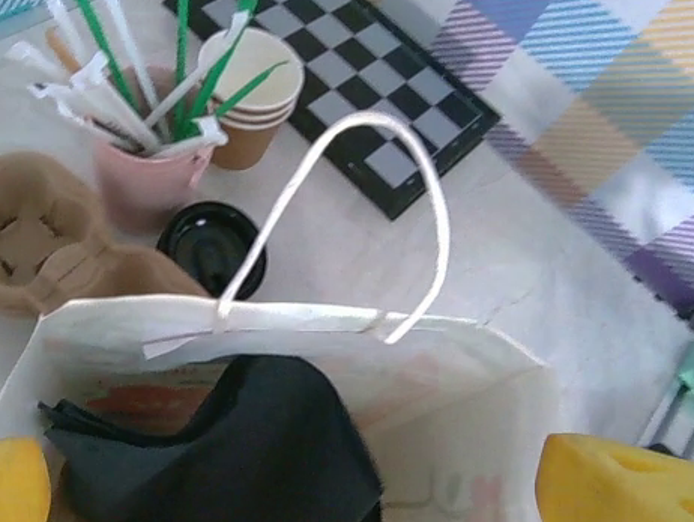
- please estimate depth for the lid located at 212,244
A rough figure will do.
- 19in
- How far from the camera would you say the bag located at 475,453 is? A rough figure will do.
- 12in
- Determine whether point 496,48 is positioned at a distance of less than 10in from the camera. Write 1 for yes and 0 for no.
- 0
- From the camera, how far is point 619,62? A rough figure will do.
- 25in
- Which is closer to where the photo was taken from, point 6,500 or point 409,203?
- point 6,500
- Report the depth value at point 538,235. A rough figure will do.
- 26in
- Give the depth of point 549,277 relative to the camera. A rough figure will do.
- 25in
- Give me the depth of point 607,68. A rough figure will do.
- 25in
